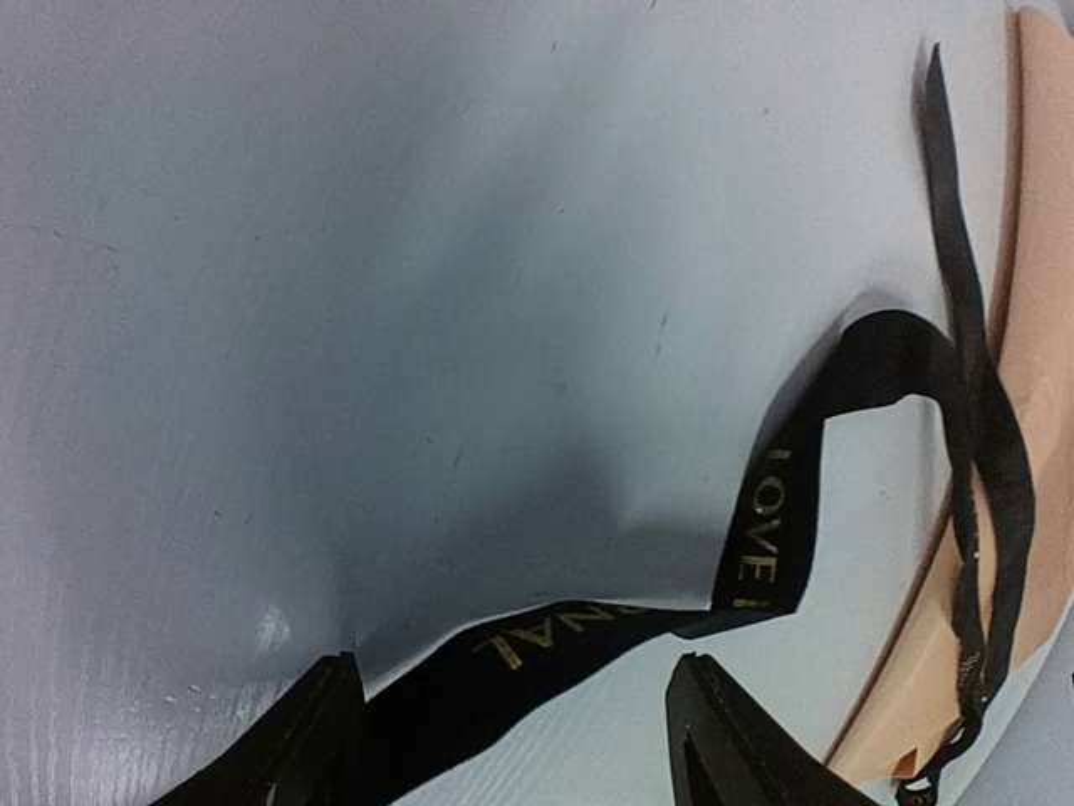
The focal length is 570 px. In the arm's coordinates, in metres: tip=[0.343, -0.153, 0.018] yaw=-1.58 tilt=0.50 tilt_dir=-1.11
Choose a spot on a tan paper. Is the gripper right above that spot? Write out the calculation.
Tan paper: pixel (908, 712)
Where the gripper would land: (510, 662)
Error right in the picture ≈ 0.187 m
Error up in the picture ≈ -0.114 m
Picture right, in the arm's axes = (cos(yaw), sin(yaw)) = (cos(-1.58), sin(-1.58)) = (-0.009, -1.000)
Picture up, in the arm's axes = (-sin(yaw), cos(yaw)) = (1.000, -0.009)
Move = error right · picture right + error up · picture up = 0.187 · (-0.009, -1.000) + (-0.114) · (1.000, -0.009) = (-0.116, -0.186) m
Goal = tip + move = (0.343, -0.153) + (-0.116, -0.186) = (0.227, -0.339) m
Distance to move = √((-0.116)² + (-0.186)²) = 0.219 m
Lined up (within 0.02 m)? 0.219 ≥ 0.02, so no
